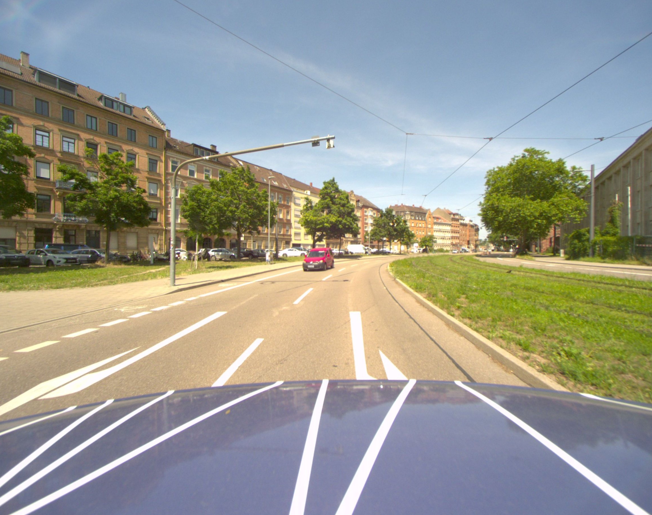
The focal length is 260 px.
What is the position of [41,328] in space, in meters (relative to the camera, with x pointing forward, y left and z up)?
(5.98, 6.56, -1.62)

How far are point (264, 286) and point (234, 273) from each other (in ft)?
22.3

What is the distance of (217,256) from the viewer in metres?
31.9

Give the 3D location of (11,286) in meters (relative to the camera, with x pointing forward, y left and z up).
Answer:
(10.72, 13.04, -1.19)

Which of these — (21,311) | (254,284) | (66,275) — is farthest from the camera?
(66,275)

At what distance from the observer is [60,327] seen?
6.12 meters

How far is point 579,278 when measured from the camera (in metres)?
11.9

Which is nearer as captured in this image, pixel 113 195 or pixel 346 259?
pixel 113 195

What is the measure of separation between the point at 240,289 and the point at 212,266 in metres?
12.8

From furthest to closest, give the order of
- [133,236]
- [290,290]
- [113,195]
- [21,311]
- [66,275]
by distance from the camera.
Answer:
[133,236]
[113,195]
[66,275]
[290,290]
[21,311]

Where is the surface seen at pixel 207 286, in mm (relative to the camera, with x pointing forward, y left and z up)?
(12443, 5694, -1399)

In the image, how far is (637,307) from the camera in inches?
255

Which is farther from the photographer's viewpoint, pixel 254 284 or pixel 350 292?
pixel 254 284

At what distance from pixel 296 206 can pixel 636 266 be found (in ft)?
173

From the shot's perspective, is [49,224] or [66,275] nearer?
[66,275]

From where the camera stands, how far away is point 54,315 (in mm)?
6950

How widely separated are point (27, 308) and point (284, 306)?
727cm

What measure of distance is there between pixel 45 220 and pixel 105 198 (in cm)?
1701

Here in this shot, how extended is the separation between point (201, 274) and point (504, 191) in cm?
4652

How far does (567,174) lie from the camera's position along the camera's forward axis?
36177 mm

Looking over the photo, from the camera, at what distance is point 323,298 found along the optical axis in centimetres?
880

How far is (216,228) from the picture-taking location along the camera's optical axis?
30131 millimetres

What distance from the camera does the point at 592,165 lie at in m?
23.5
